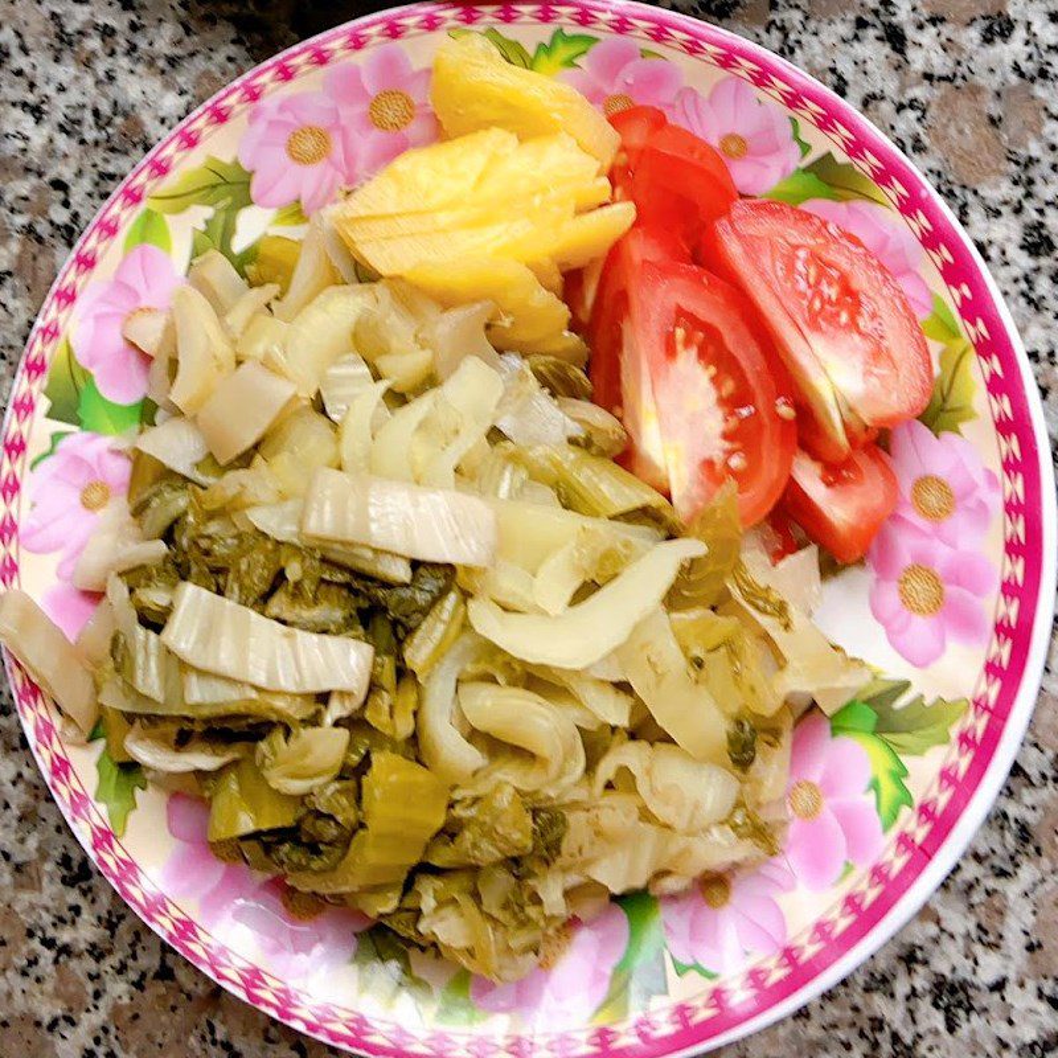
| depth to the tomato slice with seeds @ (709, 388) | 0.33 m. |
| depth of the green pickled leaf @ (718, 554) | 0.31 m. |
| camera-to-pineapple chunk @ (475, 203) distance | 0.32 m. |
| estimated depth of the spot at pixel (921, 771) | 0.32 m. |
| real distance the tomato slice with seeds @ (709, 388) to the pineapple chunk @ (475, 203) | 0.06 m. |
| dist the green pickled leaf @ (718, 554) to the spot at pixel (938, 474) | 0.05 m. |
